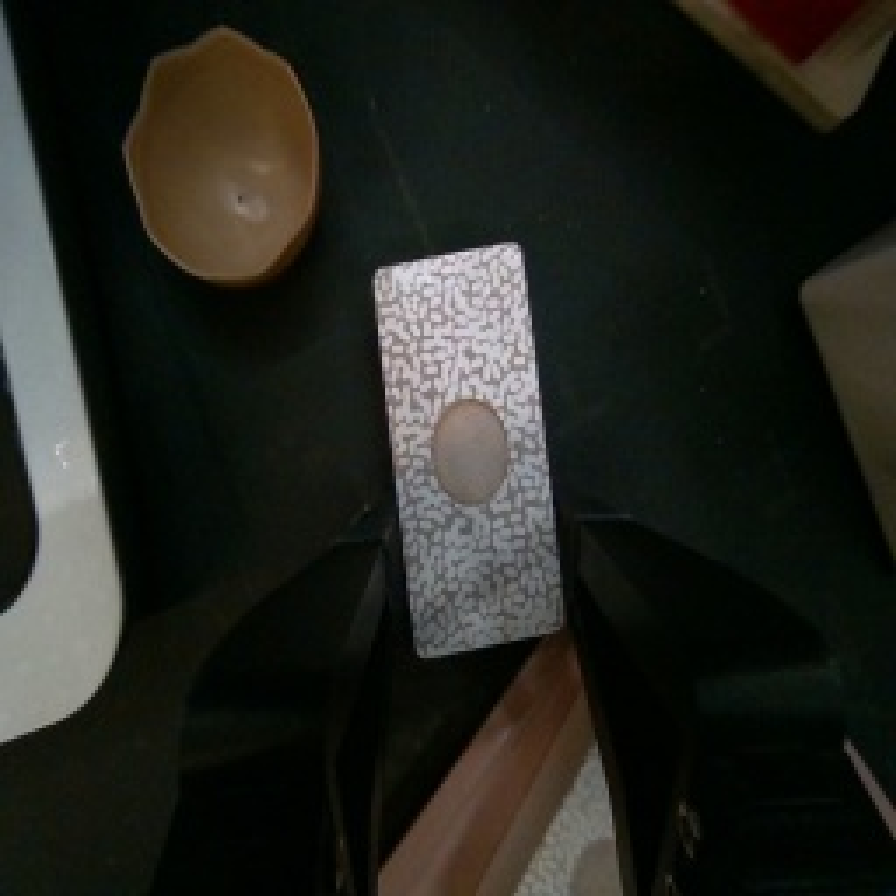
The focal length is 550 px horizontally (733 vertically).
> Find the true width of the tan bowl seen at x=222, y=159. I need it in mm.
About 42 millimeters.
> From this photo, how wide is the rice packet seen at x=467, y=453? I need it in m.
About 0.034 meters.
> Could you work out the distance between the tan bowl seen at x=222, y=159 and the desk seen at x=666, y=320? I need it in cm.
About 12.3 centimeters.
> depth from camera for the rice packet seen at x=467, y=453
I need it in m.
About 0.123 meters.
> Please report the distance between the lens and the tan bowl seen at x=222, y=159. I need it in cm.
About 13.8 centimeters.
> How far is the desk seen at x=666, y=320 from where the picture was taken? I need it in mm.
About 156 millimeters.
